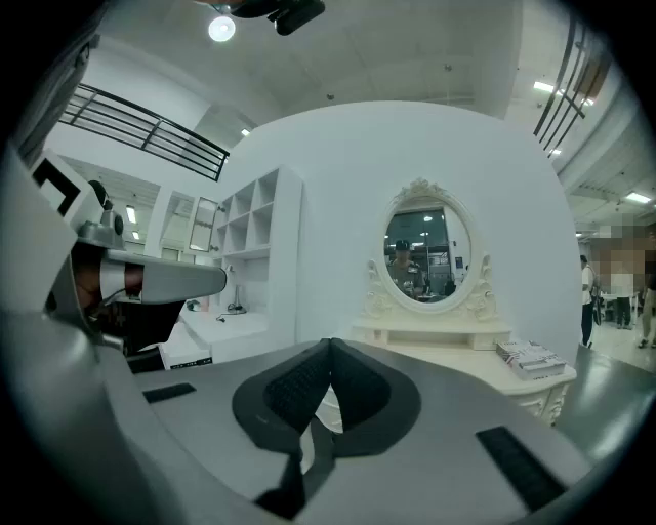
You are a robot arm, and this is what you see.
The dressing table at x=461, y=358 is how far from the camera in cm? No need to be exact. Say it as you would aloud. It may not be in the frame, in which case answer "skip".
forty-three centimetres
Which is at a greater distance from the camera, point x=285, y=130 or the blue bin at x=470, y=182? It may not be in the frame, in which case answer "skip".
skip
What's the distance to point x=229, y=292 from the camera position in cm? No need to be exact. Say it as you would aloud.
one hundred twenty-six centimetres
